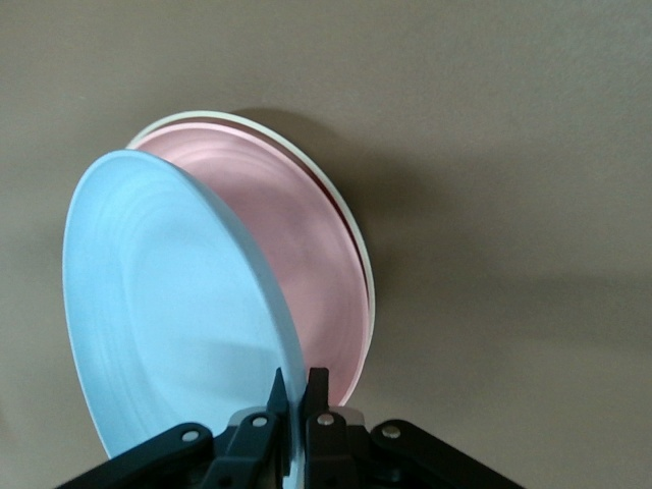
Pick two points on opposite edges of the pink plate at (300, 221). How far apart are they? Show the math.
Real span ≈ 16.1 cm
Edge pixels: (190, 113), (369, 342)
Span in the image = √((369 - 190)² + (342 - 113)²) = 291 px
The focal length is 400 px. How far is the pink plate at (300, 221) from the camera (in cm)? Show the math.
Depth = focal length · real span / span in the image = 400 · 16.1 / 291 = 22.1 cm
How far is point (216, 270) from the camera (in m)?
0.189
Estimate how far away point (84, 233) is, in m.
0.215
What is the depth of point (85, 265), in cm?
22.5
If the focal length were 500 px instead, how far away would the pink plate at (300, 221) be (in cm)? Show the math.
Depth = focal length · real span / span in the image = 500 · 16.1 / 291 = 27.7 cm
